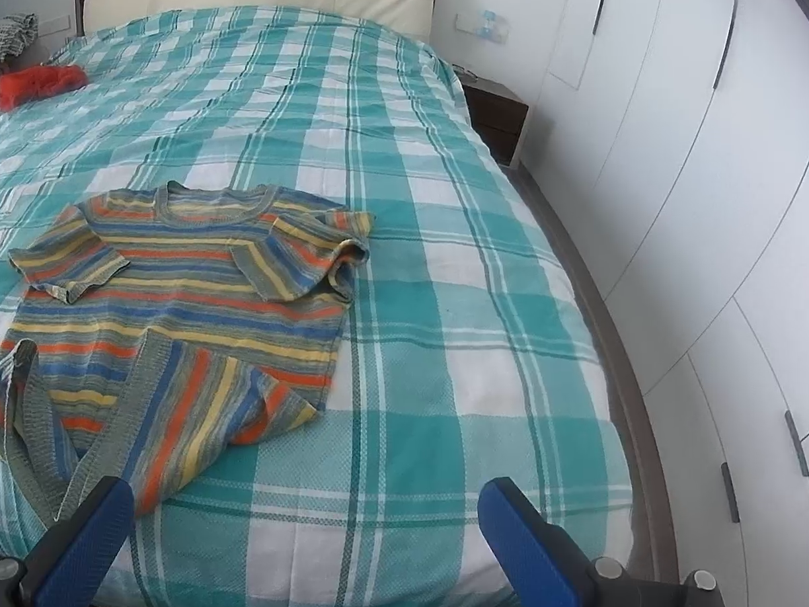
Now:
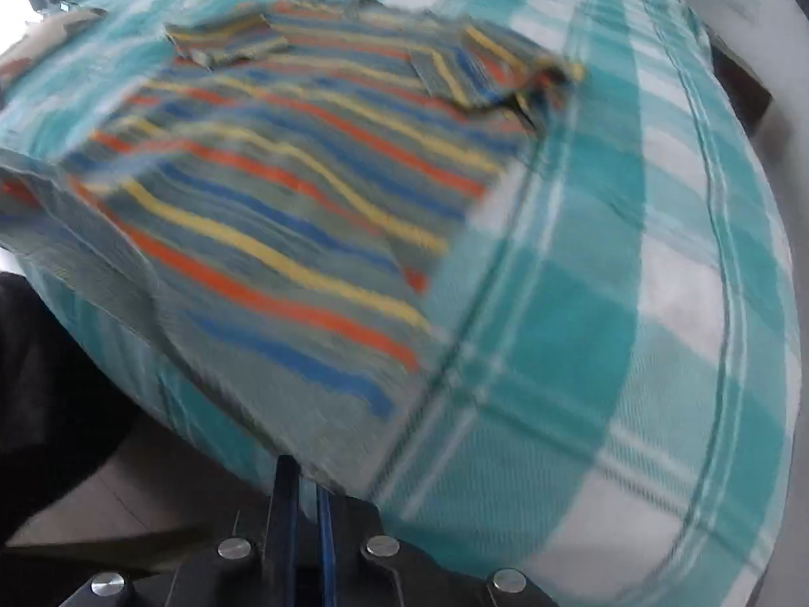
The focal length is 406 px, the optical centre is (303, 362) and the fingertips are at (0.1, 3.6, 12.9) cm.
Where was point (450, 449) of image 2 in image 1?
[376, 556]
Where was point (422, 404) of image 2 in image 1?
[348, 540]
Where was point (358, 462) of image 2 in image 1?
[323, 589]
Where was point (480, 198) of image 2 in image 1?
[328, 386]
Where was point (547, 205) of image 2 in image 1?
[375, 368]
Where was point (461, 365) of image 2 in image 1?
[361, 508]
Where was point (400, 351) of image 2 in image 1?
[321, 516]
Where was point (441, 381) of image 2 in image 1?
[353, 522]
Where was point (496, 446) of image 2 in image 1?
[402, 542]
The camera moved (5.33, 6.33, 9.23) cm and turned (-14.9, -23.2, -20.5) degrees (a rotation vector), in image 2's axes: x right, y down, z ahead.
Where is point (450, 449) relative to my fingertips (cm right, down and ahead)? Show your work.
Match in image 1: (376, 556)
Lens distortion: too large to triangulate
Estimated depth: about 17.6 cm
Right of the camera: about 6.8 cm
Down from the camera: about 4.0 cm
Offset = (right, down, depth) - fingertips = (6.8, 4.0, 17.6) - (0.1, 3.6, 12.9) = (6.7, 0.4, 4.7) cm
Is that point where the fingertips would close? no
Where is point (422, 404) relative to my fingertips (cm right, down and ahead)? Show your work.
Match in image 1: (348, 540)
Lens distortion: too large to triangulate
Estimated depth: about 18.0 cm
Right of the camera = (x - centre x) * depth / focal length = (422 - 303) * 18.0 / 406 = 5.3 cm
Down from the camera = (y - centre y) * depth / focal length = (404 - 362) * 18.0 / 406 = 1.9 cm
Offset = (right, down, depth) - fingertips = (5.3, 1.9, 18.0) - (0.1, 3.6, 12.9) = (5.2, -1.7, 5.1) cm
Is that point where the fingertips would close? no
